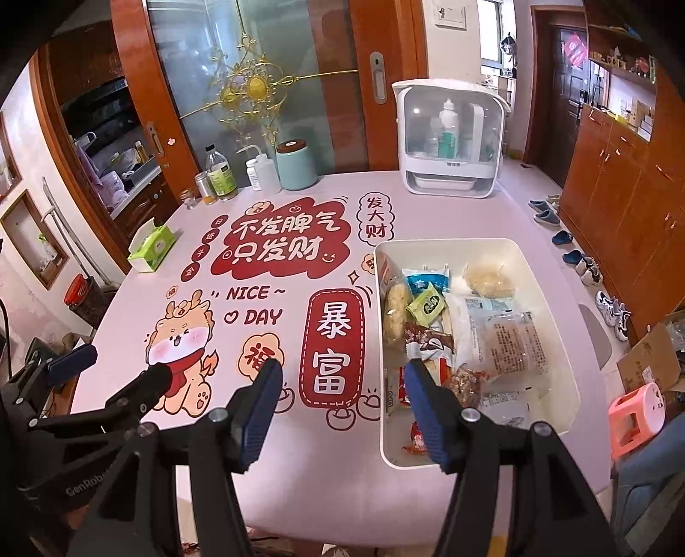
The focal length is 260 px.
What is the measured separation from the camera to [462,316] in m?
0.33

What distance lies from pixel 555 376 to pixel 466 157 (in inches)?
19.71

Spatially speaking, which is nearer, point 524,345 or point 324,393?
point 524,345

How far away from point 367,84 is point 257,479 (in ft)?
2.86

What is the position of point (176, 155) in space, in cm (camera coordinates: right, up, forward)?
(-59.1, 49.3, 69.1)

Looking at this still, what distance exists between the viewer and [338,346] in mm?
382

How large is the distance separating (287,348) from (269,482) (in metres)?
0.20

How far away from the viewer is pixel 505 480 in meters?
0.22

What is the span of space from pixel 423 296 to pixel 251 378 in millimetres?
280

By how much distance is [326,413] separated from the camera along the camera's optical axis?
1.050ft

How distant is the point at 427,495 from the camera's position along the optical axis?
23.3cm

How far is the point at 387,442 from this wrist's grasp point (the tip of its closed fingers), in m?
0.21

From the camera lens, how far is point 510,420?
224 millimetres

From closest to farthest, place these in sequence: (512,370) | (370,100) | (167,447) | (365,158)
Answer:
(167,447)
(512,370)
(370,100)
(365,158)

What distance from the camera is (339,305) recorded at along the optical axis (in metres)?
0.43

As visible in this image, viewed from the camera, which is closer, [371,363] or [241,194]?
[371,363]

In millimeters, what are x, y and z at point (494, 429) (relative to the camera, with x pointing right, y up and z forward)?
(51, -45, 69)

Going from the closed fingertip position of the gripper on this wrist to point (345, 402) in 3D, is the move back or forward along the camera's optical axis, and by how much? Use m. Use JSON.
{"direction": "forward", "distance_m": 0.197}

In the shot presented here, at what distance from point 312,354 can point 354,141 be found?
642 millimetres

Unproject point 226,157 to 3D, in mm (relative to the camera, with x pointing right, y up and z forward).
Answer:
(-392, 464, 729)

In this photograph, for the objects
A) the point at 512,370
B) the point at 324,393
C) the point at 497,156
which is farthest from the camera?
the point at 497,156

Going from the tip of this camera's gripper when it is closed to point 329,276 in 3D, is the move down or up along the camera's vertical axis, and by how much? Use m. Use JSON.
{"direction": "up", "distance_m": 0.070}

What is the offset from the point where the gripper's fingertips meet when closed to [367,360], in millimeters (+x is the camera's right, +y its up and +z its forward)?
(33, -56, 232)

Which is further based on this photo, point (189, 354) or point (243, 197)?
point (243, 197)

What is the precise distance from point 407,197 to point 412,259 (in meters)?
0.28

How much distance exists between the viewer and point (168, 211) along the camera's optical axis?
1496 mm

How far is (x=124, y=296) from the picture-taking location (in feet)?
1.76
